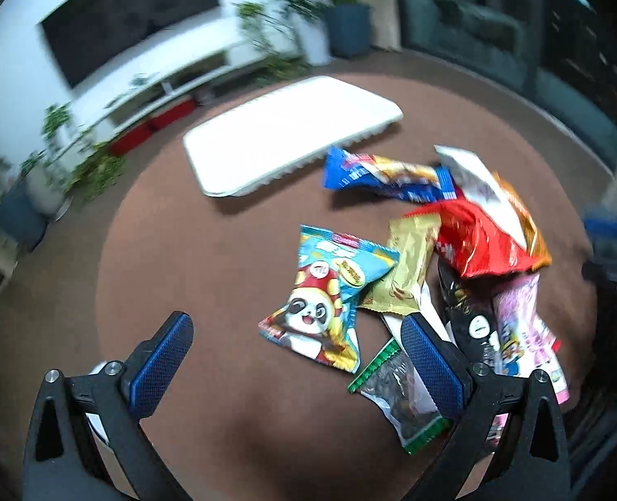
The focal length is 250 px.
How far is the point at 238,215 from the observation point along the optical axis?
12.97 inches

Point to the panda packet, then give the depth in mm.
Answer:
(328, 303), 204 mm

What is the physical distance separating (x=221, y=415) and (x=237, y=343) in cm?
7.7

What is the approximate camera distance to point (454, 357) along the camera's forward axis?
0.241 feet

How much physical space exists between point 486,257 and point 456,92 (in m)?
2.17

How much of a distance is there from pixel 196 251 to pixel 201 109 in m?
1.96

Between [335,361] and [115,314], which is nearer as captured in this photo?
[335,361]

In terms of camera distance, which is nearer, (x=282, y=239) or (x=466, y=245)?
(x=466, y=245)

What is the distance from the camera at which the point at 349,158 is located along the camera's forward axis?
300 mm

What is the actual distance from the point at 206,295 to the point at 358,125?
32.5 centimetres

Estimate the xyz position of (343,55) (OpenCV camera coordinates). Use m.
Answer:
(0.396, -2.031, 2.071)

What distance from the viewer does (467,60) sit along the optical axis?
1.83 m

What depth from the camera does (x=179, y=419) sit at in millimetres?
193

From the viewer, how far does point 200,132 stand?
18.14 inches

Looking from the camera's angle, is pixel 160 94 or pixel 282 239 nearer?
pixel 282 239

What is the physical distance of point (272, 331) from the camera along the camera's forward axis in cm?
21.7

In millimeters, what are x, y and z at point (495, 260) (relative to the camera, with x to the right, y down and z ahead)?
(156, 9, 170)

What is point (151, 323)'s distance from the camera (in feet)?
0.85
